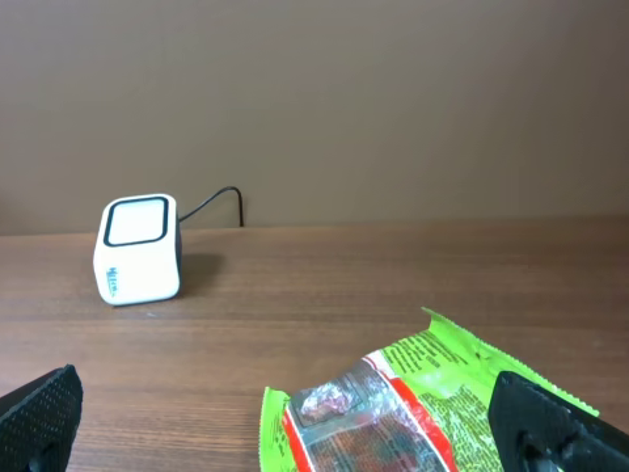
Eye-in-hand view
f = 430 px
TCP to the white scanner at (139,236) along tool axis (cm): 36.0
sideways move to the white scanner at (139,236) (cm; use signs: + is right): -16.6
